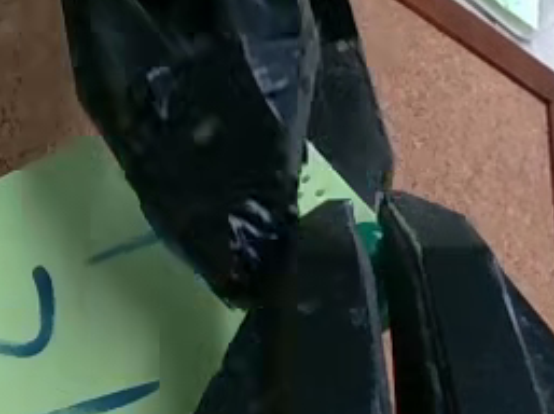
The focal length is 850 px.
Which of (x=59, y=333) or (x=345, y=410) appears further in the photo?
(x=59, y=333)

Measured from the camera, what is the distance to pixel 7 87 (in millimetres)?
182

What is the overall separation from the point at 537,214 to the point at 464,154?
1.44 inches

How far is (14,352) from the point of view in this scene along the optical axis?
10.4cm

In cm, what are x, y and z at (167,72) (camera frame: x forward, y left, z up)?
(9.9, 1.3, 1.6)

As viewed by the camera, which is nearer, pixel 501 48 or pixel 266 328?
pixel 266 328

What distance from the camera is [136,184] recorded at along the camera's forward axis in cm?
10.4

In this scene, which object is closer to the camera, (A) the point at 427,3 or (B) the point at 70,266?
(B) the point at 70,266

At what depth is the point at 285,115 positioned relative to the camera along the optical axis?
0.10 m

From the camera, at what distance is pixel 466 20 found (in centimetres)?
31.1

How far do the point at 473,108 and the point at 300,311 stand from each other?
0.771ft

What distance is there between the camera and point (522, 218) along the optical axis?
28.7cm

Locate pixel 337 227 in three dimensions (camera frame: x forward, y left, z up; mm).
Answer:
(90, -6, -2)

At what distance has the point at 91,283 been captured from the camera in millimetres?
107

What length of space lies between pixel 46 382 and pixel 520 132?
0.791 ft

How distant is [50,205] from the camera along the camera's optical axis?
4.58 inches

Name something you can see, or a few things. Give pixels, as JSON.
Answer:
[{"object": "green pushpin", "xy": [367, 236]}]
